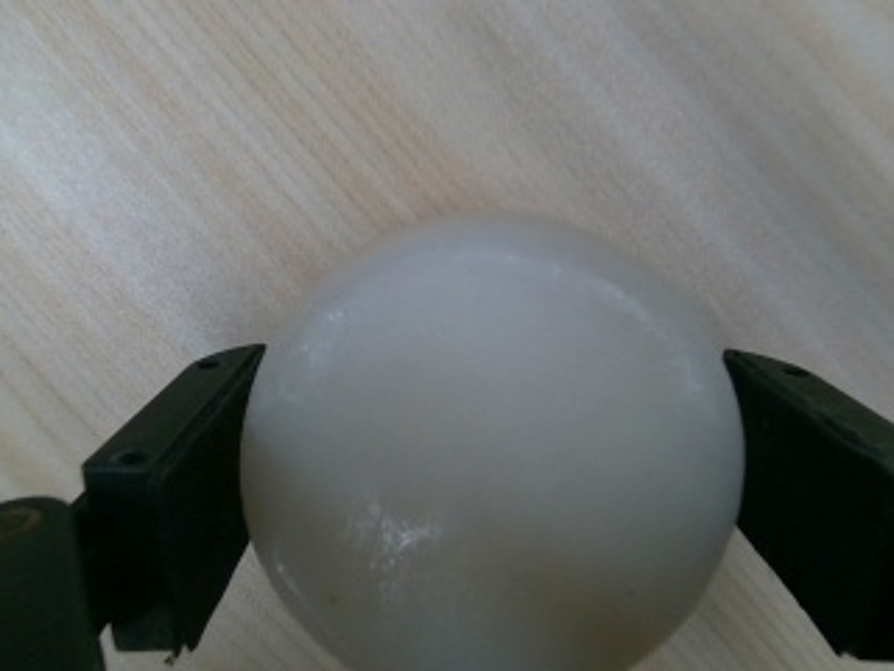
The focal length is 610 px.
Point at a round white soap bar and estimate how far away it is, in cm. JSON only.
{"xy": [493, 445], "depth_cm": 7.2}
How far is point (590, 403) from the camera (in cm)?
7.2
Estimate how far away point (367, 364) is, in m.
0.07
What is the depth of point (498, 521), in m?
0.07
